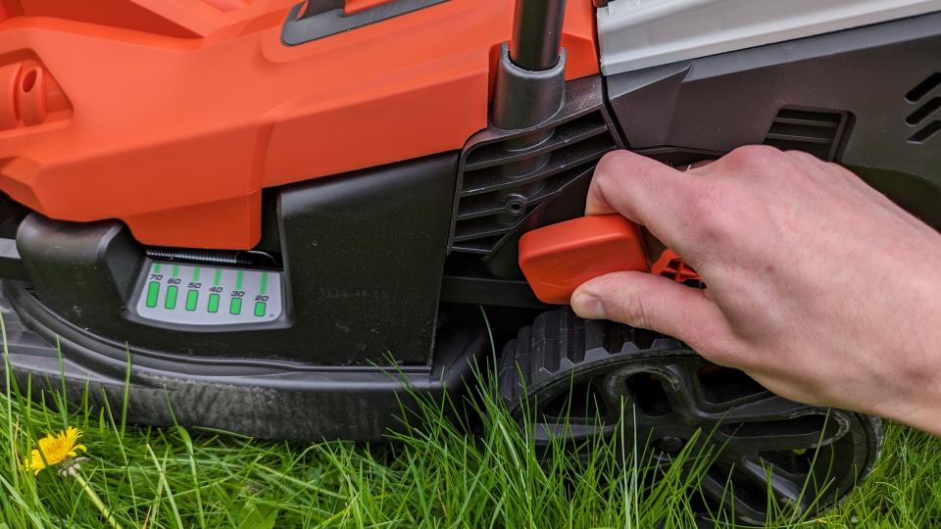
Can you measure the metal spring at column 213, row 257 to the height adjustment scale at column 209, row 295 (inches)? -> 0.7 inches
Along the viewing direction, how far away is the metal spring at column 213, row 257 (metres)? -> 0.585 metres
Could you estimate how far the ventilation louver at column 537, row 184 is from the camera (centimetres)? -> 53.3 centimetres
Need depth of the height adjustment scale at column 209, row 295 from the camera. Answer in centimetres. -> 58.5 centimetres
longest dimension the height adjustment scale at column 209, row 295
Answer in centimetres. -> 6.5 centimetres
